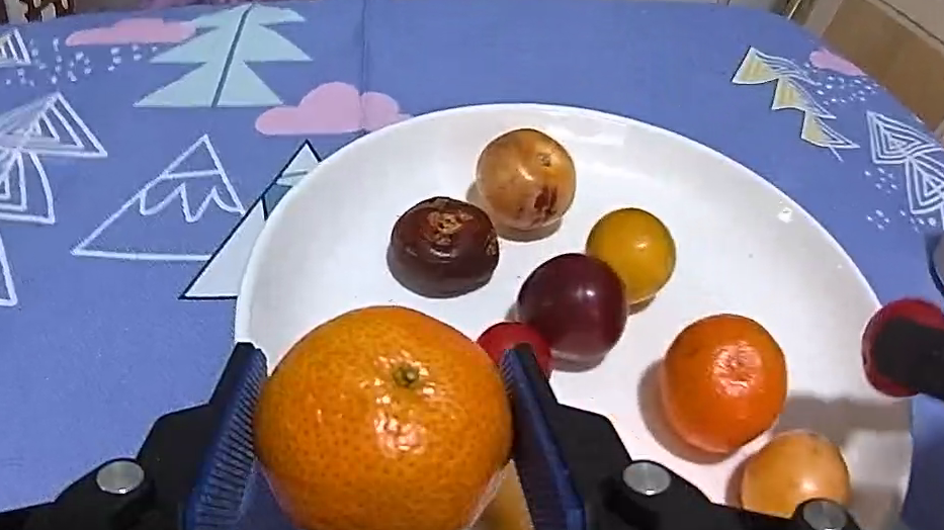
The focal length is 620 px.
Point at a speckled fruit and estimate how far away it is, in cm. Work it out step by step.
Pixel: (525, 180)
Edges: (490, 140), (559, 224)
Size in pixels = sqrt((559 - 490)^2 + (224 - 140)^2) = 109 px
Real size: about 4.5 cm
Depth = focal length * real size / size in pixels = 620 * 4.5 / 109 = 25.6 cm
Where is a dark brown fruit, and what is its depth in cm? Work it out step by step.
Pixel: (444, 246)
Edges: (390, 237), (498, 260)
Size in pixels = sqrt((498 - 390)^2 + (260 - 237)^2) = 110 px
Real size: about 4.2 cm
Depth = focal length * real size / size in pixels = 620 * 4.2 / 110 = 23.7 cm
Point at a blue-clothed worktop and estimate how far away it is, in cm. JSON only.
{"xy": [37, 451], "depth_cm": 18.0}
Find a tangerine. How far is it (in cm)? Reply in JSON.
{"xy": [725, 382], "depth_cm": 16.6}
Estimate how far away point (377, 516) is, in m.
0.094
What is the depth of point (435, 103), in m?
0.353
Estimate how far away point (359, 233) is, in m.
0.249
